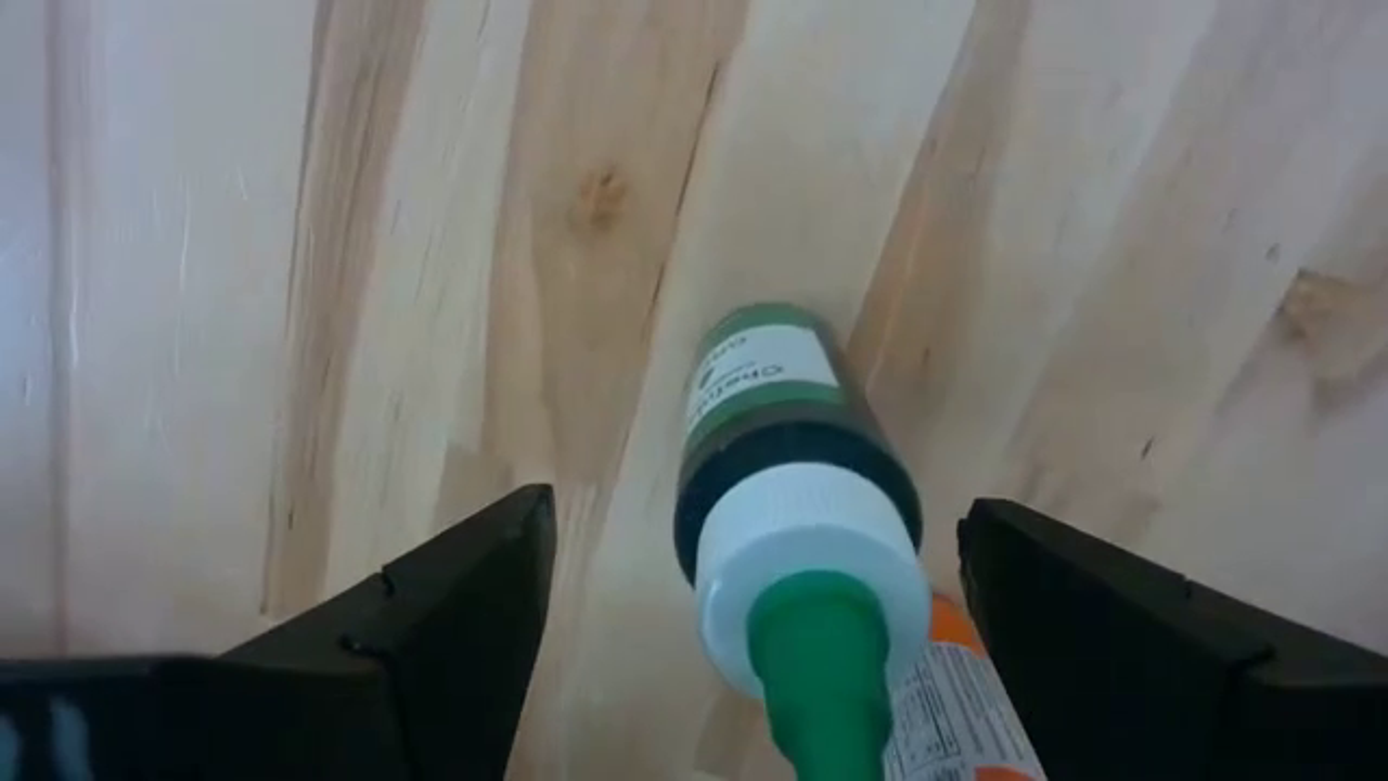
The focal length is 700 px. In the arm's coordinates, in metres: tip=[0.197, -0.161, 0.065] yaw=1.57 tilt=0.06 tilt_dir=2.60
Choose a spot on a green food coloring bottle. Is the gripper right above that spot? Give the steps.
Green food coloring bottle: pixel (764, 445)
Spot straight below the gripper: (764, 520)
Gap right in the picture ~ -0.002 m
Gap up in the picture ~ 0.017 m
Picture right, in the arm's axes = (cos(yaw), sin(yaw)) = (cos(1.57), sin(1.57)) = (0.001, 1.000)
Picture up, in the arm's axes = (-sin(yaw), cos(yaw)) = (-1.000, 0.001)
Move = gap right * picture right + gap up * picture up = -0.002 * (0.001, 1.000) + 0.017 * (-1.000, 0.001) = (-0.017, -0.002) m
New position = tip + move = (0.197, -0.161) + (-0.017, -0.002) = (0.180, -0.163) m
Distance to move = sqrt((-0.017)**2 + (-0.002)**2) = 0.017 m
Lined up (within 0.02 m)? 0.017 < 0.02, so yes
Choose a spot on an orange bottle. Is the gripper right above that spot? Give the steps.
Orange bottle: pixel (935, 706)
Spot straight below the gripper: (764, 520)
Gap right in the picture ~ 0.040 m
Gap up in the picture ~ -0.056 m
Picture right, in the arm's axes = (cos(yaw), sin(yaw)) = (cos(1.57), sin(1.57)) = (0.001, 1.000)
Picture up, in the arm's axes = (-sin(yaw), cos(yaw)) = (-1.000, 0.001)
Move = gap right * picture right + gap up * picture up = 0.040 * (0.001, 1.000) + (-0.056) * (-1.000, 0.001) = (0.056, 0.040) m
New position = tip + move = (0.197, -0.161) + (0.056, 0.040) = (0.253, -0.121) m
Distance to move = sqrt(0.056**2 + 0.040**2) = 0.069 m
Lined up (within 0.02 m)? 0.069 >= 0.02, so no
